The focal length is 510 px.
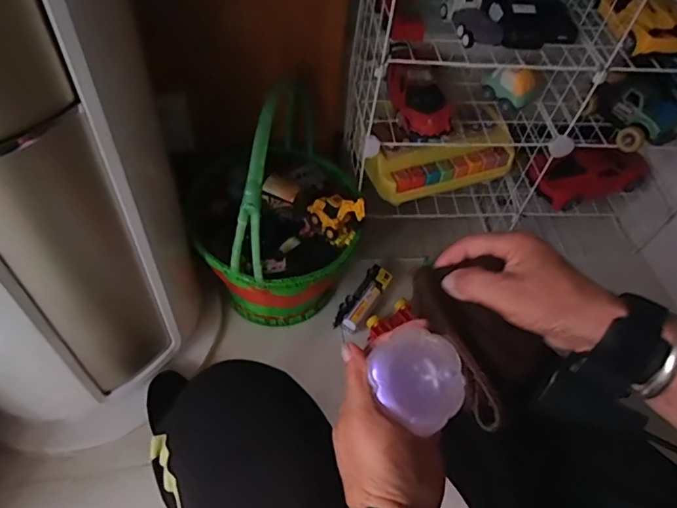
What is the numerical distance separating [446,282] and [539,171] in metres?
0.591

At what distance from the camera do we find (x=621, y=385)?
0.330 m

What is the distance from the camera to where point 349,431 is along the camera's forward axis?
298 mm

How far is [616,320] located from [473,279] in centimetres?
9.0

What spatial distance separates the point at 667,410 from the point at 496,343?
0.112 meters

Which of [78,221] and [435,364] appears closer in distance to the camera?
[435,364]

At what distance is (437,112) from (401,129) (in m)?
0.058

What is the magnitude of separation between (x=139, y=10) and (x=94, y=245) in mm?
324

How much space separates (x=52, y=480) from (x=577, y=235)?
106.9cm

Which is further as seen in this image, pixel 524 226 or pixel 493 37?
pixel 524 226

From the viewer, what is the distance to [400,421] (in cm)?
30.8

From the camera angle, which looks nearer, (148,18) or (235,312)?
(148,18)

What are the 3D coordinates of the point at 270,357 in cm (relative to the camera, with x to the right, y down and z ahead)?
(-12.1, 18.3, 89.1)

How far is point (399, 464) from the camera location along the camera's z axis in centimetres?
29.0

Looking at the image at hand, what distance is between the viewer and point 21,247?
0.508 metres

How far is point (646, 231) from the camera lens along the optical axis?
1.016 metres

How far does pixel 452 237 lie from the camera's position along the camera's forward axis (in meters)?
1.032

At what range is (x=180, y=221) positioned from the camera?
0.717 metres

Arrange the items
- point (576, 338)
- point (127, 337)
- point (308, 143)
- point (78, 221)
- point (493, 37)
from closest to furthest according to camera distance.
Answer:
1. point (576, 338)
2. point (78, 221)
3. point (493, 37)
4. point (127, 337)
5. point (308, 143)

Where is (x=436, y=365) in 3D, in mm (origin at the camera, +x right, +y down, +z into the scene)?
(65, 74, 335)

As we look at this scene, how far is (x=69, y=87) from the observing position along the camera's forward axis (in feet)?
1.400

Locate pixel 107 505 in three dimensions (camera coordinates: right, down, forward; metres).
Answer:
(-0.368, 0.401, 0.807)

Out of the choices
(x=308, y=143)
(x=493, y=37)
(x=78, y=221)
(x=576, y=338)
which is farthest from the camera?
(x=308, y=143)
